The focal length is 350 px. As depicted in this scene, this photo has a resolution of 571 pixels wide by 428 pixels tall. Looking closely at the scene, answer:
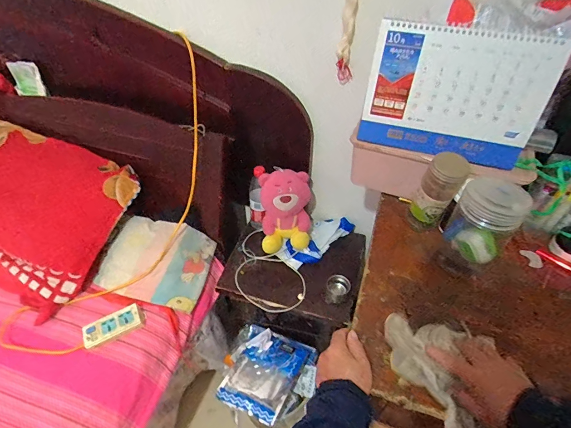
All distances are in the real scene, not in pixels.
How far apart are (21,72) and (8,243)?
0.540 m

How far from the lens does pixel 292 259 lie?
104.7 cm

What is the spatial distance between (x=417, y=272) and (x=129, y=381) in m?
0.699

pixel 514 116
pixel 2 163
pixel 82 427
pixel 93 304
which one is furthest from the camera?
pixel 2 163

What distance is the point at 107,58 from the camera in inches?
39.92

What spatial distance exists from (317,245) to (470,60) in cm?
67.5

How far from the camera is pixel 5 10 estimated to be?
1026 mm

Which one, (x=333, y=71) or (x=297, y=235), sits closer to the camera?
(x=333, y=71)

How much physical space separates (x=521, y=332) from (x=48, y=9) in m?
1.366

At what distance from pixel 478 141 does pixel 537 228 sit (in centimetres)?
20.6

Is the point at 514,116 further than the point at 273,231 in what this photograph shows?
No

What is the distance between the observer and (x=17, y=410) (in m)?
0.768

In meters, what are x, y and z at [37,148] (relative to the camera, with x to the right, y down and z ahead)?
(-0.767, -0.203, 1.073)

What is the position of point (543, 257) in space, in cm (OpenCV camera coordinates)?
(44.0, 7.4, 59.1)

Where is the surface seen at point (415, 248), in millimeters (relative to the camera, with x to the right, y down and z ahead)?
(230, 62, 615)

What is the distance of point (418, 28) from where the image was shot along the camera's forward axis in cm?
52.2

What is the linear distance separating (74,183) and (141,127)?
254 mm

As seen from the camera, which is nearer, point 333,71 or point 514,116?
point 514,116

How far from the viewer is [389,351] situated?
1.597 ft

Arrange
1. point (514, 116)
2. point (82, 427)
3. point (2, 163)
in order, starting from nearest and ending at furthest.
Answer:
point (514, 116)
point (82, 427)
point (2, 163)

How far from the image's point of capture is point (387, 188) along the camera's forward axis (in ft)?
2.321

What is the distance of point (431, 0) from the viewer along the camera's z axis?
57.8 cm

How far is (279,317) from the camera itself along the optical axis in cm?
107.2
